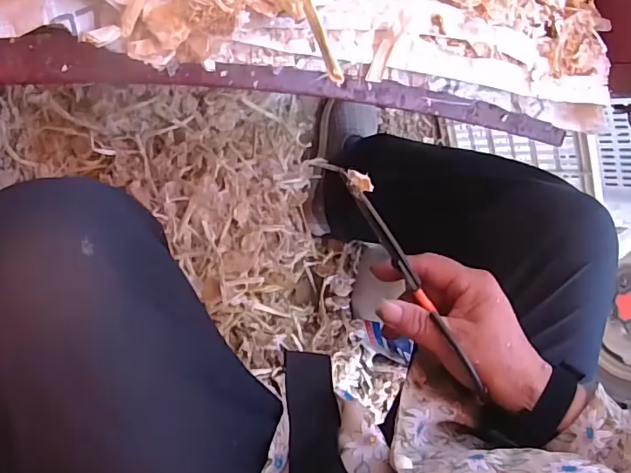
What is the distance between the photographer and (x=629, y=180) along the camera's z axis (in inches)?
40.78

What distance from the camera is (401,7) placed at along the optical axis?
0.276 meters

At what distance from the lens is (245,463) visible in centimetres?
25.1

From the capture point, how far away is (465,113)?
1.231 feet

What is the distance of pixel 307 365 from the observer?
0.337 meters

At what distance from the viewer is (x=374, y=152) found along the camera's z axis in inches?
27.25

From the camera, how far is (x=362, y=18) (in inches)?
10.84

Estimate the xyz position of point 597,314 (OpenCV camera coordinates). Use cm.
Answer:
(24.7, 5.4, 41.2)

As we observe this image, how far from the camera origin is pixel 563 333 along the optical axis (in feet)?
1.317

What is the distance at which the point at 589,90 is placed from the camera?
0.396 m
